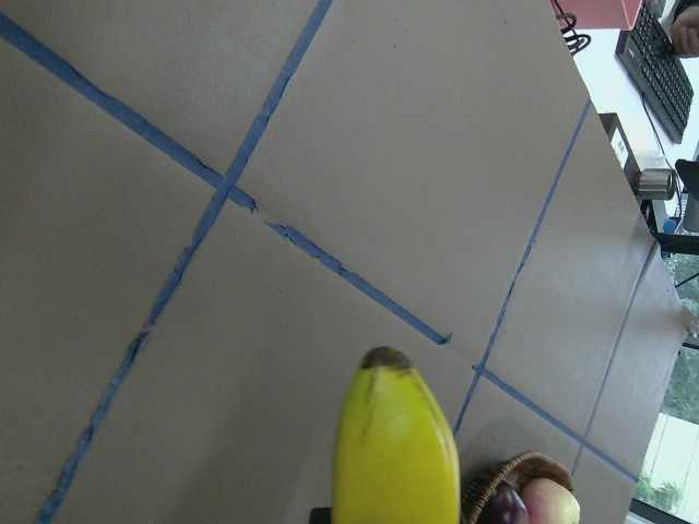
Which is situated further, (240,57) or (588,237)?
(588,237)

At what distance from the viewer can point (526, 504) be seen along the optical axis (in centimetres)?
66.5

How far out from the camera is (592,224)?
76.0 cm

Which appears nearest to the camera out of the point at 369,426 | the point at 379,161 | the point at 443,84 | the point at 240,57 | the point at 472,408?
the point at 369,426

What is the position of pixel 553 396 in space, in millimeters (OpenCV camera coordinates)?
(303, 197, 759)

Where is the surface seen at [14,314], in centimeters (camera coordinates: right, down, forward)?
(-18.1, 2.7, 27.4)

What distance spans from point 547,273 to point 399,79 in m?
0.37

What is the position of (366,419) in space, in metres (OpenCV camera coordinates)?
(0.007, 0.070, 0.230)

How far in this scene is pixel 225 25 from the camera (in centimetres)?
32.8

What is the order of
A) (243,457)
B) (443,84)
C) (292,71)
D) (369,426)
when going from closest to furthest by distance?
(369,426)
(292,71)
(243,457)
(443,84)

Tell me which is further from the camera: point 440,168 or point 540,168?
point 540,168

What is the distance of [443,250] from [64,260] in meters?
0.35

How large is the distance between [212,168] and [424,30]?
24.4 centimetres

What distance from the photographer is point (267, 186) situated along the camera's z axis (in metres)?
0.37

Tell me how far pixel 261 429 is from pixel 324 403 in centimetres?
6.4

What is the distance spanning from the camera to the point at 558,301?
0.72 metres

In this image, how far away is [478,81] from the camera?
1.698 feet

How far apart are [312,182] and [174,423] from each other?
0.659ft

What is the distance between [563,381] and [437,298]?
36.7 centimetres

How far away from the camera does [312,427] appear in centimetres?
43.6

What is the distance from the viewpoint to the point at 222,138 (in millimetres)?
339

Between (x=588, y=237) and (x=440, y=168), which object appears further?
(x=588, y=237)

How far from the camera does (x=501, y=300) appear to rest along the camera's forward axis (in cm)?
61.7
